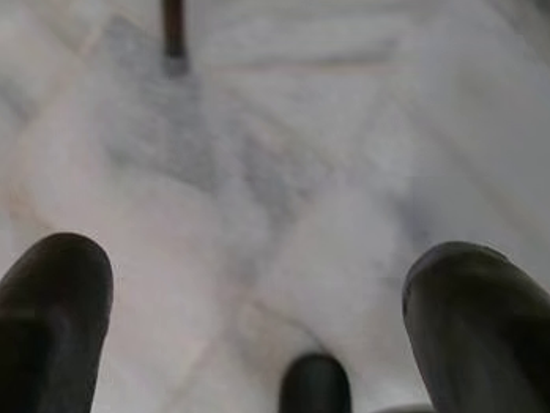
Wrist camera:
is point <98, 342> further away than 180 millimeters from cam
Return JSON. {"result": false}
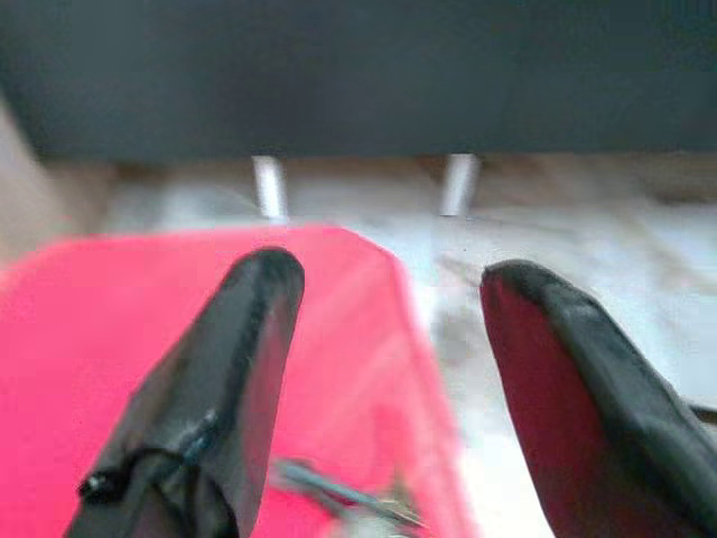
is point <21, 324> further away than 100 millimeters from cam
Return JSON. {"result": true}
